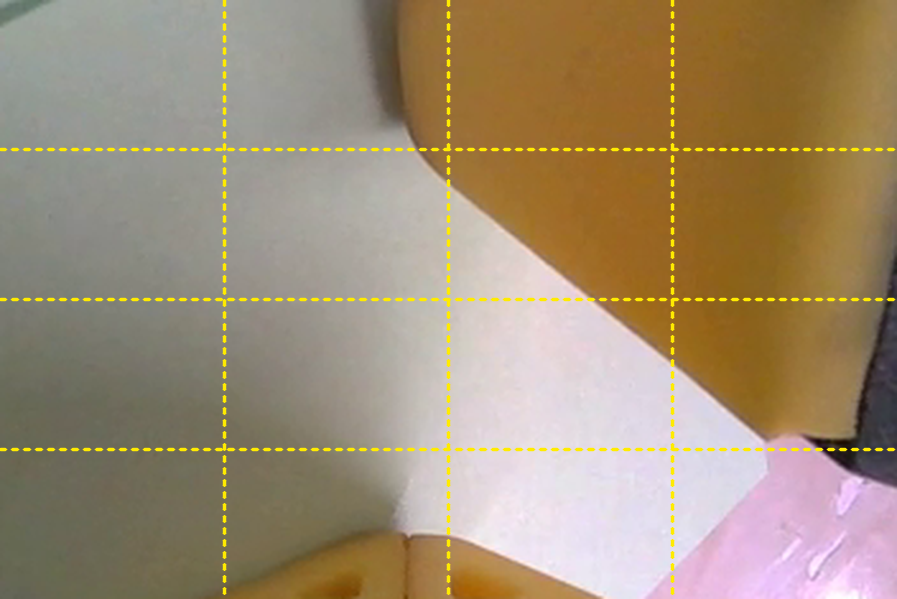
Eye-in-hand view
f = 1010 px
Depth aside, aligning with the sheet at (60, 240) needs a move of 2.3 cm left and 4.2 cm up.
